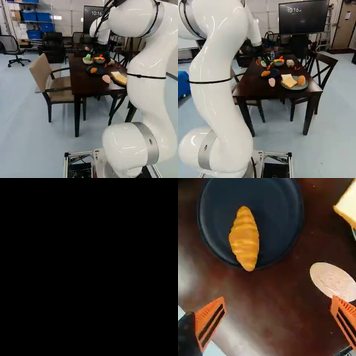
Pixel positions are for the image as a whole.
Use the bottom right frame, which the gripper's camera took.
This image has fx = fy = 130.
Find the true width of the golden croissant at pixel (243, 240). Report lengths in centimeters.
6.5 cm

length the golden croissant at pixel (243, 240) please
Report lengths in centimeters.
14.0 cm

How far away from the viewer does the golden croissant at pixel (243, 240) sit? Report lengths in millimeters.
286 mm

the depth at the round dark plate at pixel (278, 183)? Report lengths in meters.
0.305 m

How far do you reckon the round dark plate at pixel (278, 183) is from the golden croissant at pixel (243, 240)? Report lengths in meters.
0.155 m

